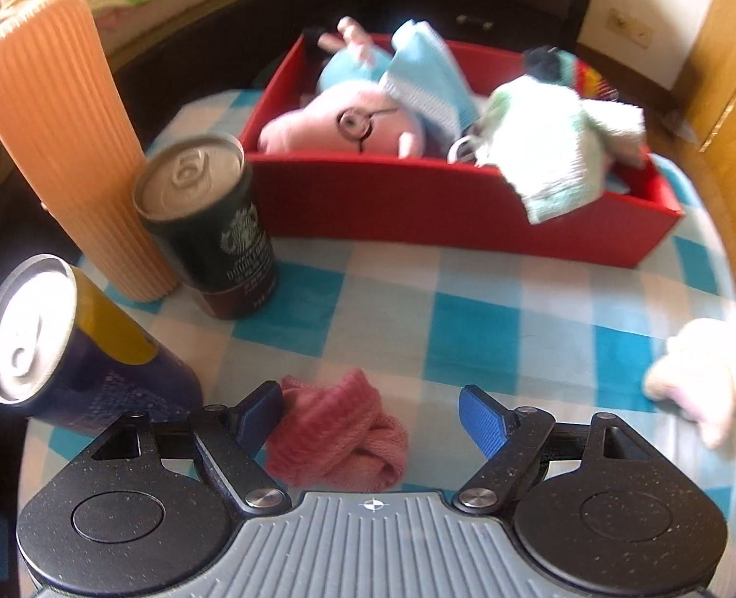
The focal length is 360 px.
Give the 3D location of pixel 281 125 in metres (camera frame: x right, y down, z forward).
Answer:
(-0.048, -0.095, 0.179)

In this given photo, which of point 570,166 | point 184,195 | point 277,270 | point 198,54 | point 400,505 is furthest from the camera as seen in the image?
point 198,54

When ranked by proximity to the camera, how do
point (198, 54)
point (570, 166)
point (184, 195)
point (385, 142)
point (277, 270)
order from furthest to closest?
point (198, 54), point (277, 270), point (385, 142), point (570, 166), point (184, 195)

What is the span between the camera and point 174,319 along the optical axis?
20.0 cm

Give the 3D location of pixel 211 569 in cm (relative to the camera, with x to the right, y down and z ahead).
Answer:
(-2.5, 4.2, 4.1)

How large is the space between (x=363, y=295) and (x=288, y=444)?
106mm

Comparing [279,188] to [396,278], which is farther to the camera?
[396,278]

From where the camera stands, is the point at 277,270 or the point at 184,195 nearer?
the point at 184,195

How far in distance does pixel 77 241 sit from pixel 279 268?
12.3cm

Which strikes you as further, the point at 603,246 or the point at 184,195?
the point at 603,246

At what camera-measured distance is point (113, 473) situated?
0.058 m

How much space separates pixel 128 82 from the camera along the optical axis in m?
0.308

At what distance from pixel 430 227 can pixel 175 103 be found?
1.404 feet

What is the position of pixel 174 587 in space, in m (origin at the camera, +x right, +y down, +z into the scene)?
(-0.029, 0.043, 0.035)

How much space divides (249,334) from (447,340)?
0.369 ft

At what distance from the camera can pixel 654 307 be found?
210 millimetres

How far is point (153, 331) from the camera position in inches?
7.72

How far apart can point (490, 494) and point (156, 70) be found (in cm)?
52.5

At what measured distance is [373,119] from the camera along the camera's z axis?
0.187 metres

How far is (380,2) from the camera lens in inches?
29.92

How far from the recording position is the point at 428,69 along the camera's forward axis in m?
0.189

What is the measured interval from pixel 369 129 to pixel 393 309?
0.104m

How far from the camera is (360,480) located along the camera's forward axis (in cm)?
13.0
